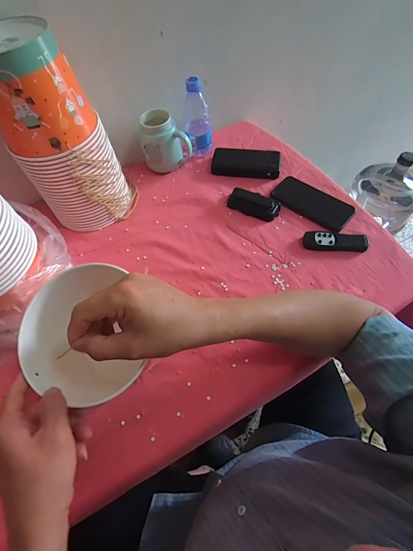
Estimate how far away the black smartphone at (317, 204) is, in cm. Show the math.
Edge pixels: (276, 186), (348, 222)
Real span across the line of sight ≈ 16.8 cm
Span in the image = sqrt((348 - 276)^2 + (222 - 186)^2) = 80 px
Focal length ≈ 280 px
Distance = focal length * real span / span in the image = 280 * 16.8 / 80 = 58.8 cm
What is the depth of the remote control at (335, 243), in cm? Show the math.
Edge pixels: (301, 240), (368, 243)
Real span across the line of sight ≈ 12.6 cm
Span in the image = sqrt((368 - 301)^2 + (243 - 240)^2) = 67 px
Distance = focal length * real span / span in the image = 280 * 12.6 / 67 = 52.7 cm
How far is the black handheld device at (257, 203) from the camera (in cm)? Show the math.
Edge pixels: (228, 197), (278, 213)
Real span across the line of sight ≈ 11.0 cm
Span in the image = sqrt((278 - 228)^2 + (213 - 197)^2) = 52 px
Distance = focal length * real span / span in the image = 280 * 11.0 / 52 = 59.2 cm
